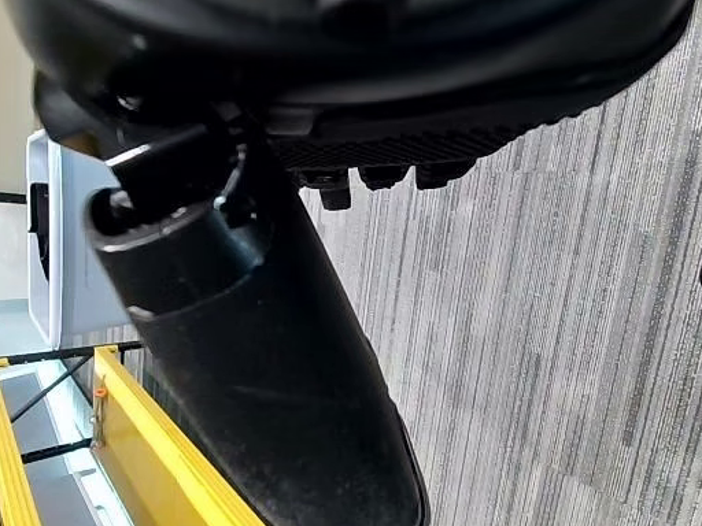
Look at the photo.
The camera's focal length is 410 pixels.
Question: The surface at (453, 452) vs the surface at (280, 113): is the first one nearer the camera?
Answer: Nope.

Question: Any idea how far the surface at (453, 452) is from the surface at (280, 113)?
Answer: 85.6 centimetres.

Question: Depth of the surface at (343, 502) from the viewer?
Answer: 8.6 centimetres.

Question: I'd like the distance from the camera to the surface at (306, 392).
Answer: 7.8 centimetres.

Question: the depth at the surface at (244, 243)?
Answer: 6.7 centimetres.

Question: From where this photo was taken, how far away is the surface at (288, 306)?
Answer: 7.3 centimetres.

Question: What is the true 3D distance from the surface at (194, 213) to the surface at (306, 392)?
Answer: 3.9 centimetres.

